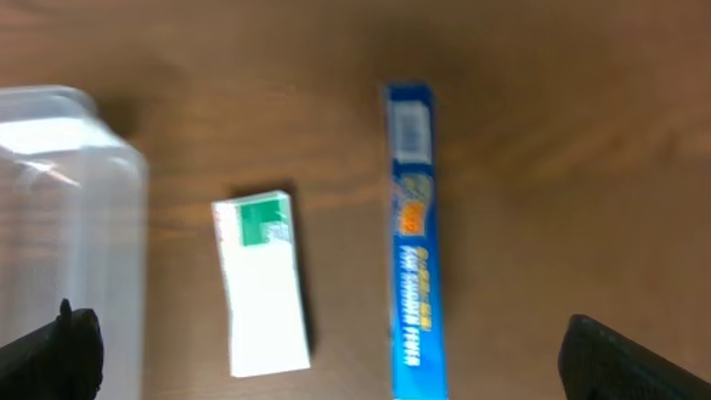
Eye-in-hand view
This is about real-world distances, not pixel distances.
Between pixel column 647, row 303 and pixel column 274, row 323, the distance is 10 in.
Between pixel column 445, row 26 and pixel column 187, row 122, the distance is 9 in.
Between pixel column 589, row 132 and pixel column 79, row 283, the distance is 16 in.
From the look of it, pixel column 187, row 122 is 15 in from the camera.
The range from the camera to pixel column 274, row 323 is 12 in.
